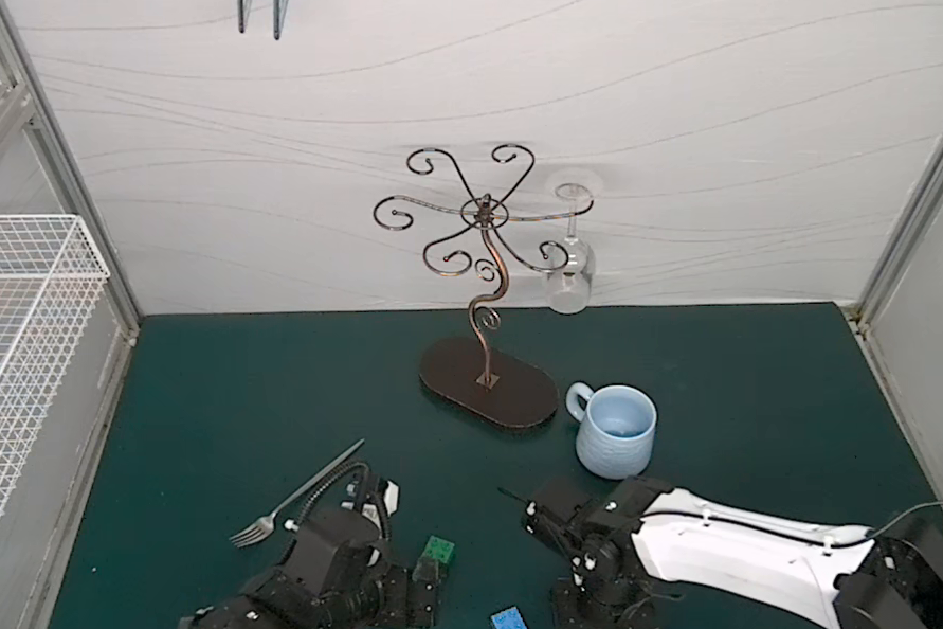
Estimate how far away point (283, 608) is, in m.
0.644
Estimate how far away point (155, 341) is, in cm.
122.7
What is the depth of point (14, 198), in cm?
96.2
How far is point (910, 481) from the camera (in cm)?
106.9
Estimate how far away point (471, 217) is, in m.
0.904
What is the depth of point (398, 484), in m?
0.796
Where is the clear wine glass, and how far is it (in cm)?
(569, 274), 100.5 cm
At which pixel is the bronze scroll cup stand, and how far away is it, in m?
(475, 382), 1.130 m
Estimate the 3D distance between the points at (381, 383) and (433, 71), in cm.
44.6
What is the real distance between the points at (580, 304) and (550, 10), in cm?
35.5
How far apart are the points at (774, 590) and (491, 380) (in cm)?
62.5
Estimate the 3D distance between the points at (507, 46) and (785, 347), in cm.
64.1
